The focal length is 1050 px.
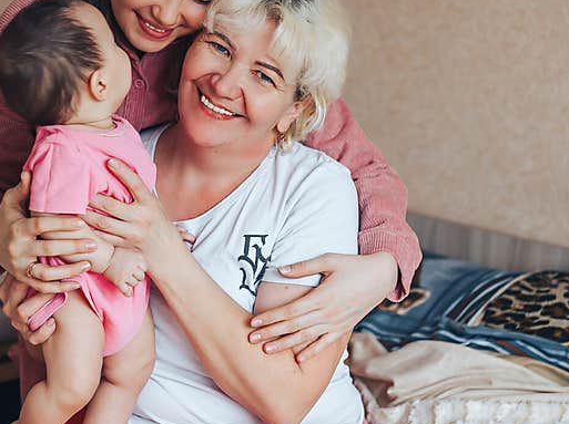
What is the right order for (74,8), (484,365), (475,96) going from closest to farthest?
(74,8)
(484,365)
(475,96)

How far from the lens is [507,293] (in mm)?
2320

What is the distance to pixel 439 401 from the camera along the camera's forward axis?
2.01 meters

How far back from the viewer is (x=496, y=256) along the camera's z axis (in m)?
2.58

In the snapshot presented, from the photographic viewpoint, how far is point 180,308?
153 centimetres

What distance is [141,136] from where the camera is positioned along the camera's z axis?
182 cm

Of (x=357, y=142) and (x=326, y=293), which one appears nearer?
(x=326, y=293)

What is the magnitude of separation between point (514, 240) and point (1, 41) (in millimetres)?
1482

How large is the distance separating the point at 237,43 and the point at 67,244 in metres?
0.41

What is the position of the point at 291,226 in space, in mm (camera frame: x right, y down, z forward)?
(10, 22, 1642)

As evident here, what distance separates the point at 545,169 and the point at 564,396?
65 cm

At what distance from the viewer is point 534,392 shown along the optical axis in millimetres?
2051

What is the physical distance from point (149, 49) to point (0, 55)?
1.00ft

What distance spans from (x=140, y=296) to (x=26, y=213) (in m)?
0.21

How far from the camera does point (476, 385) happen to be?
6.78ft

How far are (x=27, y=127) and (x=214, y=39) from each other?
0.35 metres

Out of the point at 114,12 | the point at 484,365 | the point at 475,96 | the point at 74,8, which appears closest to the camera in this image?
the point at 74,8

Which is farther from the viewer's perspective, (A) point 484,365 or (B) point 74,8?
(A) point 484,365

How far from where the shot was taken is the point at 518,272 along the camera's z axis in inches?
96.7

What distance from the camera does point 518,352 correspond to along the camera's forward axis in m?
2.15

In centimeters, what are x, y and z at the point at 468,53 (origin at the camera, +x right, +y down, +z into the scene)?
(45, -39, 256)

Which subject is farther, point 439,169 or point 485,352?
point 439,169

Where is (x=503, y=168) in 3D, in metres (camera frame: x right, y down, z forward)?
(0.52, -0.10, 2.56)
